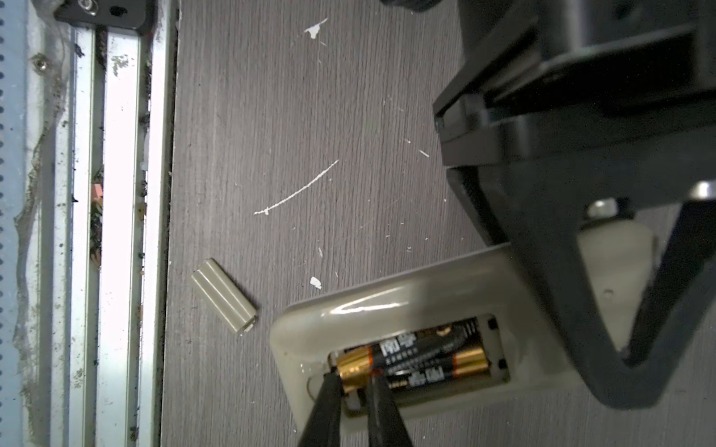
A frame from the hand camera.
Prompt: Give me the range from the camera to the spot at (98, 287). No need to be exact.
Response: 23 centimetres

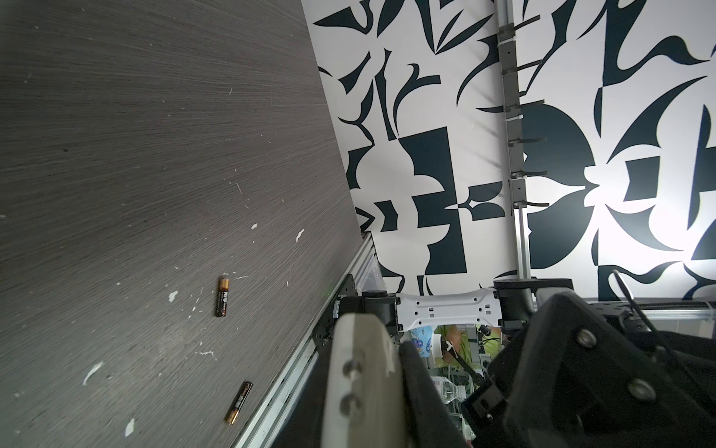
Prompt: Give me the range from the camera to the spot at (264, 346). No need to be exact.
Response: 37 centimetres

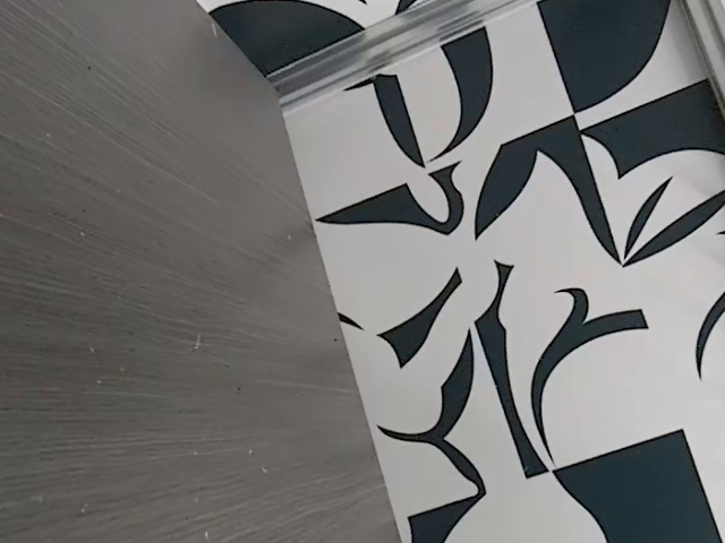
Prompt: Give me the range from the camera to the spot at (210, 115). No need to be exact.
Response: 61 centimetres

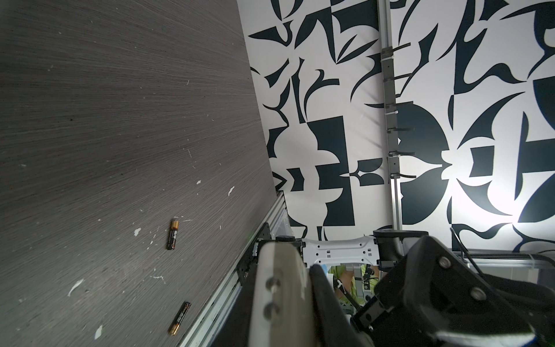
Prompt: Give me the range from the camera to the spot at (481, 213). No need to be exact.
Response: 66 centimetres

